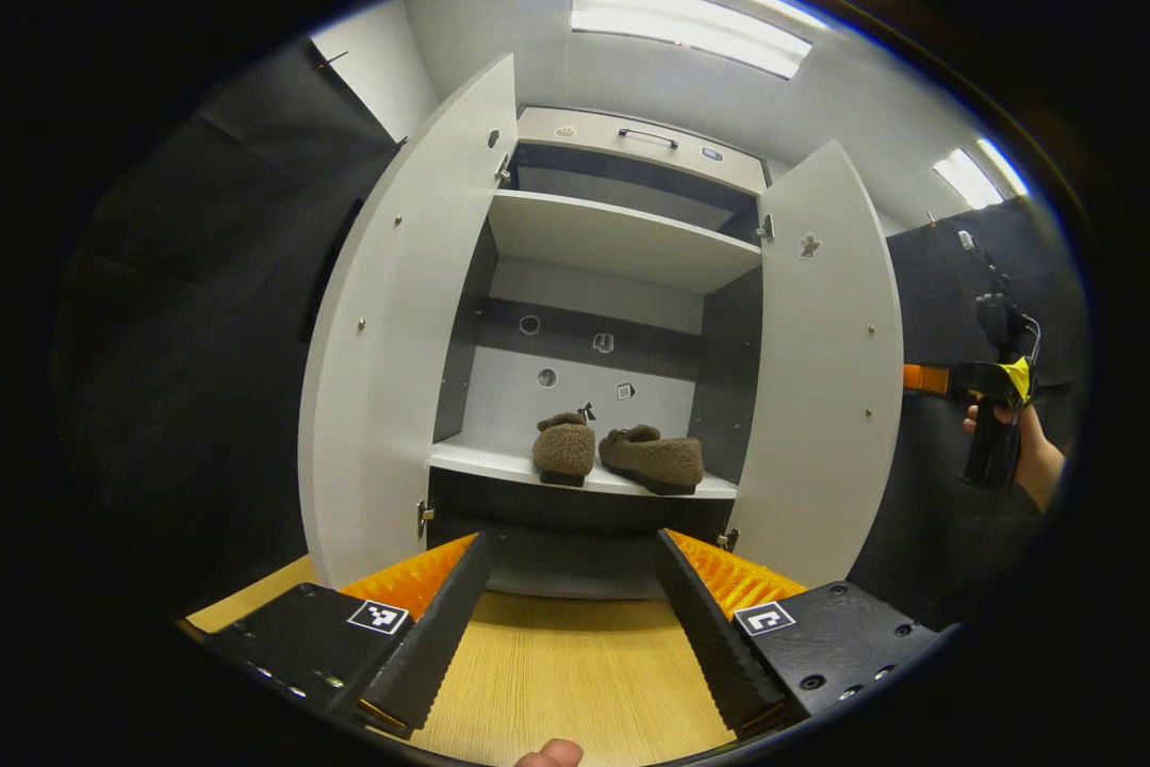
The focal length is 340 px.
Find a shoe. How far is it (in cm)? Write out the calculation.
Position in the image: (561, 451)
Edges: (532, 447), (593, 450)
Apparent size = √((593 - 532)² + (450 - 447)²) = 61 px
Physical size ≈ 7.6 cm
Distance from the camera = focal length · physical size / apparent size = 340 · 7.6 / 61 = 42.4 cm
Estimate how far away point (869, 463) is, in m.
0.252
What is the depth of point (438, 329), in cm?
38.1
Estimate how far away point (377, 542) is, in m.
0.254
